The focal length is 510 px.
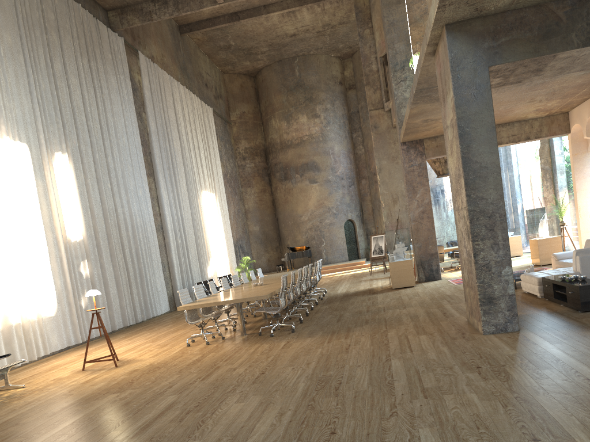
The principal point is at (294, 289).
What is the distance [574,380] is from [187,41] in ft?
74.9

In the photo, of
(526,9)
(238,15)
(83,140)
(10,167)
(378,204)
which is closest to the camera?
(526,9)

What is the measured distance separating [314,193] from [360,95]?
6083 mm

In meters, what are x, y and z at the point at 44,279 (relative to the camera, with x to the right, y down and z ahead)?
(-5.19, -0.21, 10.49)

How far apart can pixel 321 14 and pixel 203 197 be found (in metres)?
9.91

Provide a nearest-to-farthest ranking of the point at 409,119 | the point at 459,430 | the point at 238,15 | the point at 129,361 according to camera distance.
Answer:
the point at 459,430 → the point at 129,361 → the point at 409,119 → the point at 238,15

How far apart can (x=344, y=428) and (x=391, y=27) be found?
1265 cm

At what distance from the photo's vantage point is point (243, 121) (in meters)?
28.4

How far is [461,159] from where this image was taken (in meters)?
6.28

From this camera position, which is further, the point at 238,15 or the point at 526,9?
the point at 238,15

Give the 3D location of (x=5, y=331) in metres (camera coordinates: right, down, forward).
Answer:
(-5.30, 0.77, 9.27)

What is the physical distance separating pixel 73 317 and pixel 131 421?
711 centimetres

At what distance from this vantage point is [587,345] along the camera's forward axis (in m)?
5.25

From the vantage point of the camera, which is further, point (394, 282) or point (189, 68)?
point (189, 68)

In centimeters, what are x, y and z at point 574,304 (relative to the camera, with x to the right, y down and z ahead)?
(391, 22, 709)

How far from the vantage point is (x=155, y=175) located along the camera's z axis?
55.7 feet

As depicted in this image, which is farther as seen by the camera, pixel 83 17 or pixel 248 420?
pixel 83 17

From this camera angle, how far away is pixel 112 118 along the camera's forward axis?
1434 centimetres

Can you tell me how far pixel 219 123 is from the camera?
25.7m

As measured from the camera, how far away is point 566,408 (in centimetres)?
367

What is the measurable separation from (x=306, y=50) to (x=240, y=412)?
84.1 feet

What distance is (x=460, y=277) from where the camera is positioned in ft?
45.1

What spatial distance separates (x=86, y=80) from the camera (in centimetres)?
1318
